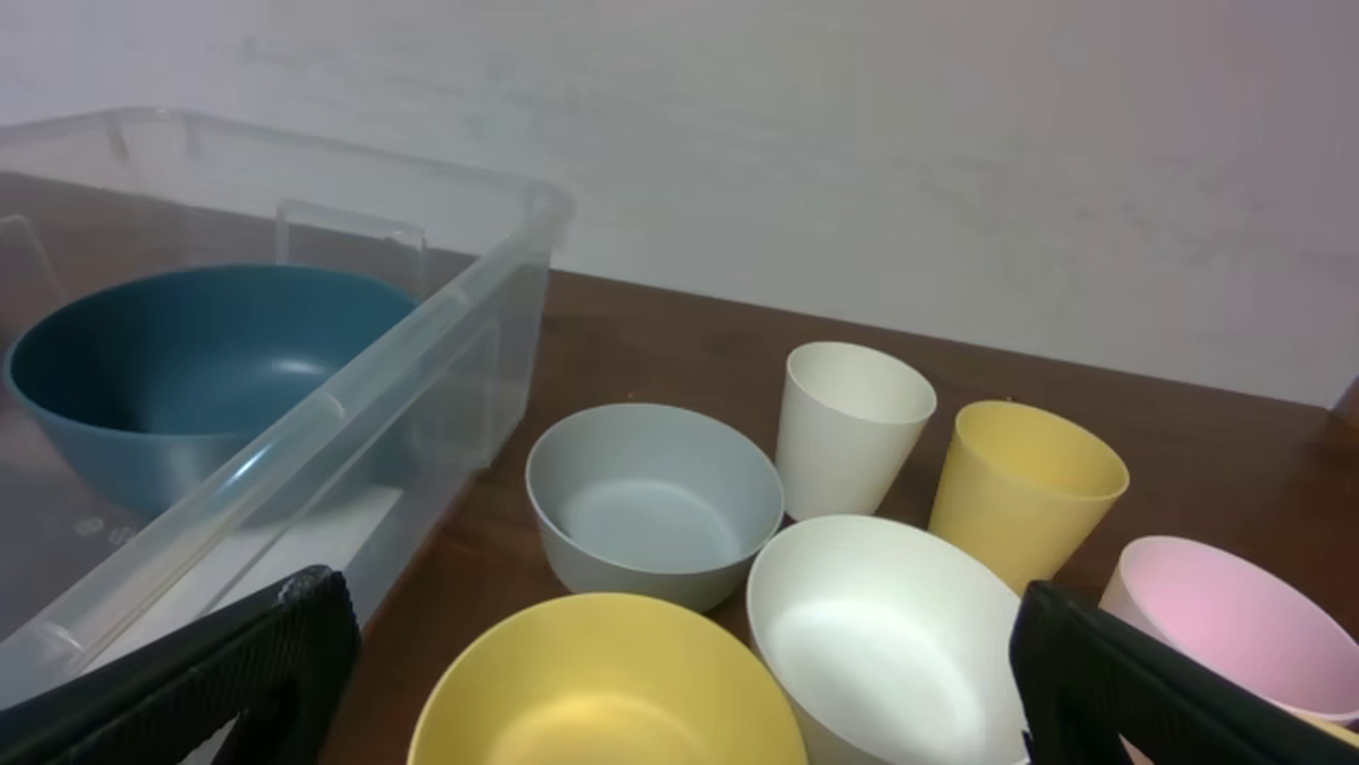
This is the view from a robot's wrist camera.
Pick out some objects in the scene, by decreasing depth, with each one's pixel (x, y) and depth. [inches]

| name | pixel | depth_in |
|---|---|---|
| gray bowl | [674, 504] | 14.7 |
| gray bowl | [145, 387] | 13.5 |
| white cup | [852, 417] | 12.5 |
| white bowl | [888, 642] | 12.3 |
| yellow cup | [1022, 487] | 11.5 |
| pink cup | [1226, 613] | 10.6 |
| yellow bowl | [604, 678] | 10.3 |
| clear plastic bin | [353, 479] | 8.9 |

